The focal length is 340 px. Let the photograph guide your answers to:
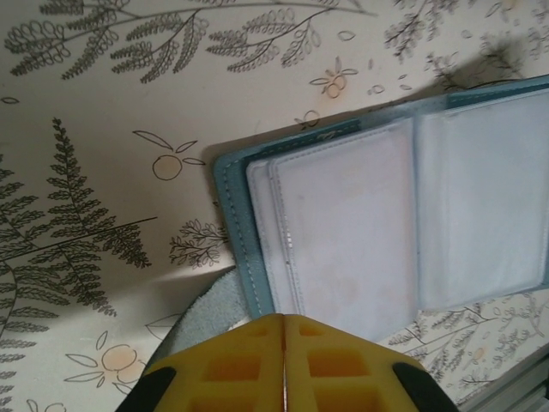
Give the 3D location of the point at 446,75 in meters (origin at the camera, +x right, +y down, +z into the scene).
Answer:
(0.072, -0.056, 0.140)

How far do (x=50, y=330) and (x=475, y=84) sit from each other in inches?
7.47

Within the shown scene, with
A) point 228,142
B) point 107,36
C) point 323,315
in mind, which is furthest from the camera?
point 323,315

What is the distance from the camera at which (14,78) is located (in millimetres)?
81

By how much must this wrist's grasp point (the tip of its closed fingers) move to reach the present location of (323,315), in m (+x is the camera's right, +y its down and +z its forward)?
(0.017, 0.010, 0.041)

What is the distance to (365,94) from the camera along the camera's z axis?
126 mm

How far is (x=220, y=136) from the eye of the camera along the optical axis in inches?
4.19

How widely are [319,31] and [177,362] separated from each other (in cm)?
10.6

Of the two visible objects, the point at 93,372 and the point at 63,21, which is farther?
the point at 93,372

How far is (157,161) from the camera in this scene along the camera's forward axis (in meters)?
0.101

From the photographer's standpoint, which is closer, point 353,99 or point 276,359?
point 276,359

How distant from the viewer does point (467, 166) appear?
0.447 ft

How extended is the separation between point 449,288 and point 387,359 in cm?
10.8

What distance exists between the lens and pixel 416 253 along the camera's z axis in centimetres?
14.8

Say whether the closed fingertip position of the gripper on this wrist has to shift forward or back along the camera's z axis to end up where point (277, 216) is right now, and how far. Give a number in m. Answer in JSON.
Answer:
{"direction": "forward", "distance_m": 0.020}

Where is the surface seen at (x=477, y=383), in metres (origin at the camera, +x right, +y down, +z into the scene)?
(0.138, 0.122, 0.228)

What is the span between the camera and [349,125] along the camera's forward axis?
12.3cm

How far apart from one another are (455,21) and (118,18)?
126mm

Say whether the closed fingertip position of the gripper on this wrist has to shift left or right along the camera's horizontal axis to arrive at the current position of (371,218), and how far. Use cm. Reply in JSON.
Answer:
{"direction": "right", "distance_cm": 3.5}

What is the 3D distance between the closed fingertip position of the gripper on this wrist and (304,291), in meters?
0.035

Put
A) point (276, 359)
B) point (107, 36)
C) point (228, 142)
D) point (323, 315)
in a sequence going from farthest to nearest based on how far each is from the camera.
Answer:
1. point (323, 315)
2. point (228, 142)
3. point (107, 36)
4. point (276, 359)

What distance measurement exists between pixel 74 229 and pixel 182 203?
3.1 centimetres

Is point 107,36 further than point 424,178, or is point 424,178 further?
point 424,178

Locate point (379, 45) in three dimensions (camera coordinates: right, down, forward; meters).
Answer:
(0.038, -0.059, 0.122)

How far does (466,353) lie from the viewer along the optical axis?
210mm

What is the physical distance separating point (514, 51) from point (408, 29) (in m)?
0.067

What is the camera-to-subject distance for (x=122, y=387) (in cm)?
11.6
